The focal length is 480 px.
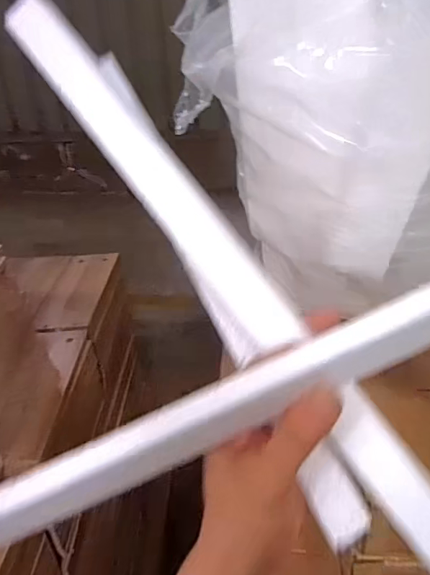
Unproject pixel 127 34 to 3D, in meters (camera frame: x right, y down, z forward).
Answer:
(-0.140, -0.404, 0.716)

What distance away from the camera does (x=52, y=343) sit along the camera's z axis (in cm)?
98.9

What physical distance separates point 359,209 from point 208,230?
11.6 cm

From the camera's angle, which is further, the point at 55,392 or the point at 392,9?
the point at 55,392

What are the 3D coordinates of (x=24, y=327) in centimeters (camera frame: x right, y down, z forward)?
(-33.1, 6.5, 85.6)

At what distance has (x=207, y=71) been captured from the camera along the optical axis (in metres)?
0.309

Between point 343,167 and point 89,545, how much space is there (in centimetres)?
99.7

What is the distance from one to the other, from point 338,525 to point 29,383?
69.8 centimetres

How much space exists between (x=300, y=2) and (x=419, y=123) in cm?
10.3

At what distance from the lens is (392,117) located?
0.274 meters

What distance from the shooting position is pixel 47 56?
0.259 metres

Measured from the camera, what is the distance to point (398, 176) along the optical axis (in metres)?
0.295

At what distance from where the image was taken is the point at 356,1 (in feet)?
0.854

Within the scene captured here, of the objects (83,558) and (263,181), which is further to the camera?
(83,558)

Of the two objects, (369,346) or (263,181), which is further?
(263,181)

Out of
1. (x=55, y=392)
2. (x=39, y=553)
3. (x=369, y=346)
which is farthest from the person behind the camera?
(x=55, y=392)

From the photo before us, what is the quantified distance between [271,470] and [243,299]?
0.085 m

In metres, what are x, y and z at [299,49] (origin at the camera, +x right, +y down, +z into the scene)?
(0.051, -0.145, 0.273)

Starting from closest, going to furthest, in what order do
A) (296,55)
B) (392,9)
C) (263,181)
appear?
(392,9)
(296,55)
(263,181)

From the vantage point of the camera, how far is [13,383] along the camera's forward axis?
824 mm

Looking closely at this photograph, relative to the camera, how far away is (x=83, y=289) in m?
1.178

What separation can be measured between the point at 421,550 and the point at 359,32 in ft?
0.920

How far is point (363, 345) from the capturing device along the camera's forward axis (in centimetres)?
21.3
